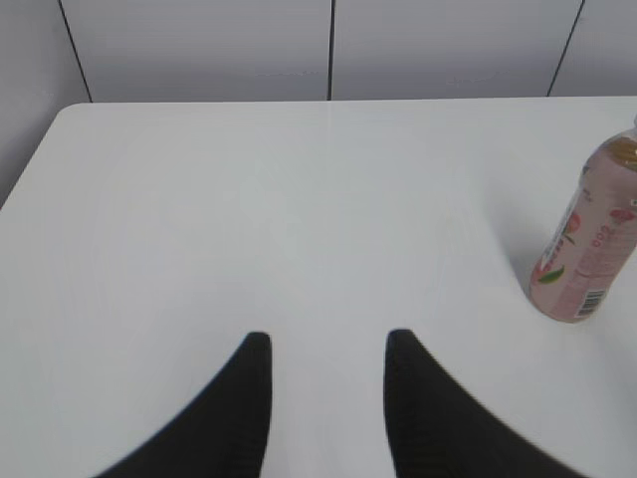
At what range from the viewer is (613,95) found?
794mm

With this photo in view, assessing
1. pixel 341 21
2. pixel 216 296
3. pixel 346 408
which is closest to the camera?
pixel 346 408

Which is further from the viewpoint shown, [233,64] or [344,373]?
[233,64]

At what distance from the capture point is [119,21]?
721 mm

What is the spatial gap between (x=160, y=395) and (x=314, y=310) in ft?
0.465

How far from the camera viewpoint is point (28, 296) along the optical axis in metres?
0.440

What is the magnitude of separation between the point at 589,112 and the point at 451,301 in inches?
16.99

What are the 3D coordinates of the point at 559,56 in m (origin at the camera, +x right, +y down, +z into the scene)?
(0.368, -0.253, 0.753)

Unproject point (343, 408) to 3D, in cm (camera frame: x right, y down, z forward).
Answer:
(1.9, 14.1, 37.2)

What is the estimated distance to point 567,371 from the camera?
401 mm

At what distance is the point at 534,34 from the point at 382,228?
0.435 m

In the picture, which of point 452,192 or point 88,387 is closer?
point 88,387

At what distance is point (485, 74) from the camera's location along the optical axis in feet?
2.539

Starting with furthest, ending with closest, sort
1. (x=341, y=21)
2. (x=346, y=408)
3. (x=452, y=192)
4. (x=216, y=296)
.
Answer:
(x=341, y=21) > (x=452, y=192) > (x=216, y=296) > (x=346, y=408)

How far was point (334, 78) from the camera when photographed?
779mm

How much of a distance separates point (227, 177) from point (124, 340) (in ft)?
0.745

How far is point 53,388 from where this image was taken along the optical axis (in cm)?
37.7

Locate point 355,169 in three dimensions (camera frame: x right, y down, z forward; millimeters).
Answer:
(45, -63, 589)

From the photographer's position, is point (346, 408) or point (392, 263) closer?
point (346, 408)

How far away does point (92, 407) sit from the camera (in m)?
0.367

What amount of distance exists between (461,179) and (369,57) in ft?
0.925

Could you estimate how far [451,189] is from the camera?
56.9 cm

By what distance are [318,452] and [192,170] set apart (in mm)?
354
